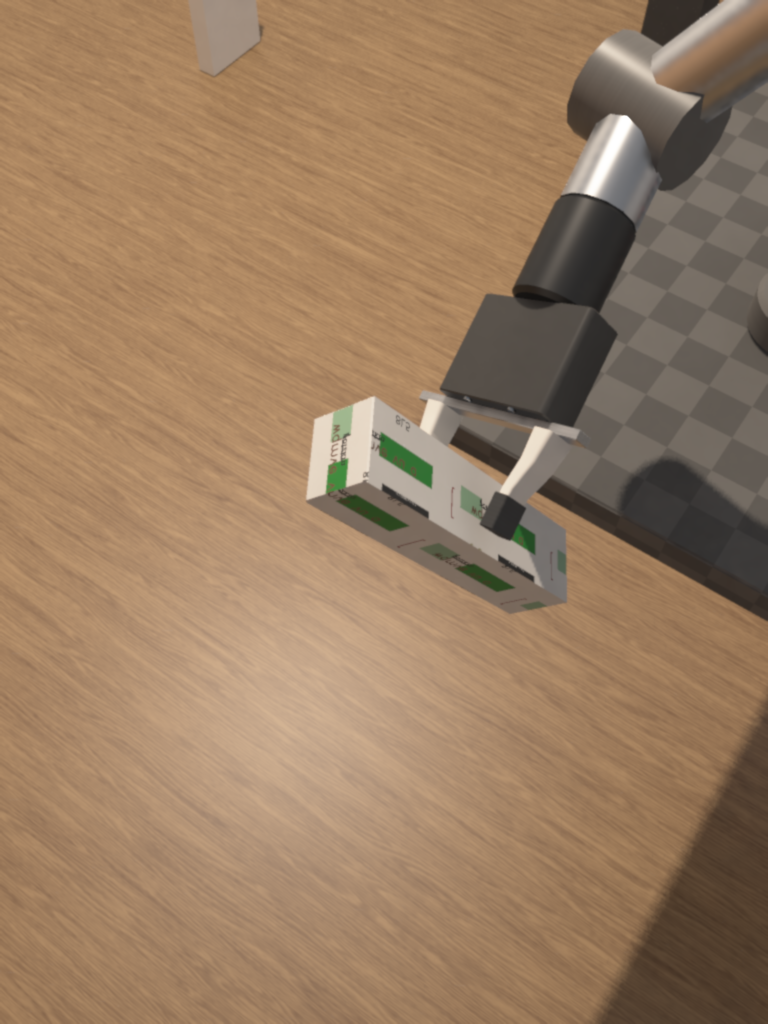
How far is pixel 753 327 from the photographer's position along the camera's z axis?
792mm

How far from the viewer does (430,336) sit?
6.076 ft

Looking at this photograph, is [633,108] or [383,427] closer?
[383,427]

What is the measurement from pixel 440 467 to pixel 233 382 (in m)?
1.312

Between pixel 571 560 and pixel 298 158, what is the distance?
3.510ft

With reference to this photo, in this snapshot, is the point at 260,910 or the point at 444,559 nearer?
the point at 444,559

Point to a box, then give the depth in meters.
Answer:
[431,507], 0.516 meters

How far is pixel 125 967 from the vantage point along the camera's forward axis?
128.5 centimetres

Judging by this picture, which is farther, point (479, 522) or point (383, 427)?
point (479, 522)

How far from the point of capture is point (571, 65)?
7.495 ft

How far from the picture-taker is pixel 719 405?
2.508 ft

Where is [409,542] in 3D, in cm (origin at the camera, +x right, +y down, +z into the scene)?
(1.4, 1.6, 53.9)

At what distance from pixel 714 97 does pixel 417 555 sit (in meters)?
0.293

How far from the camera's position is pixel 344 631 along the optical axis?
1.536 m

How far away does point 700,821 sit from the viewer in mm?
1386

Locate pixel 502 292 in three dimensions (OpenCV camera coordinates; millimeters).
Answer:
(223, -414, 1911)

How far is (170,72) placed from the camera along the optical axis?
226.5 centimetres

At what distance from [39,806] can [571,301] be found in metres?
1.145
